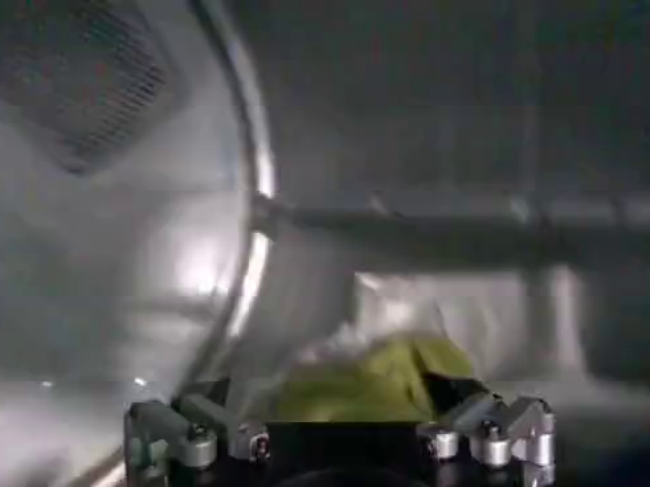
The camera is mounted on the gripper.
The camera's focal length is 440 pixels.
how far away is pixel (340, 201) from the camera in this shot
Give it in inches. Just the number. 9.9
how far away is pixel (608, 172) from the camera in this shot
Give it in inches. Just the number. 10.1
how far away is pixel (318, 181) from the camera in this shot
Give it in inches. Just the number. 9.9
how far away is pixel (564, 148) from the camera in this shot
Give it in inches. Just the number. 10.0
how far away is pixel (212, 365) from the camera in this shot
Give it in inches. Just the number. 10.1
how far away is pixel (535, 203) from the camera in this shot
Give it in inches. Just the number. 10.1
